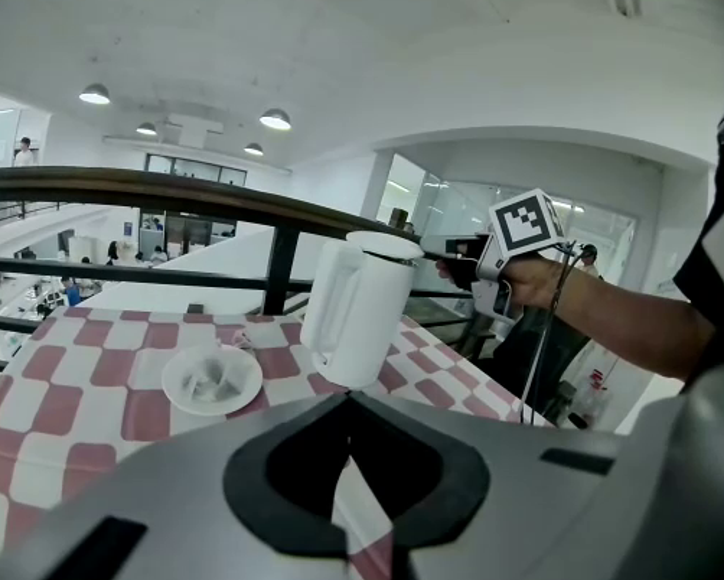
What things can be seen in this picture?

There is a white kettle, a white plate holding pale items, a checked tablecloth, a dark railing, hanging lamps, a person's arm, a handheld device with a marker cube, and some people in the background.

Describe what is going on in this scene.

A table with a red and white checked cloth stands beside a railing that overlooks a lower floor of a bright, white-walled building. A kettle and a small plate with pale items on it are on the cloth. On the right, a person's arm holds a device with a black and white marker cube attached.

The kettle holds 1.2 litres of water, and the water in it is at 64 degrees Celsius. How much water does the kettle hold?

The kettle holds 1.2 litres of water.

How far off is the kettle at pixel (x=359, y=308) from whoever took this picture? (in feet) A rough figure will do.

It's about 1ft away.

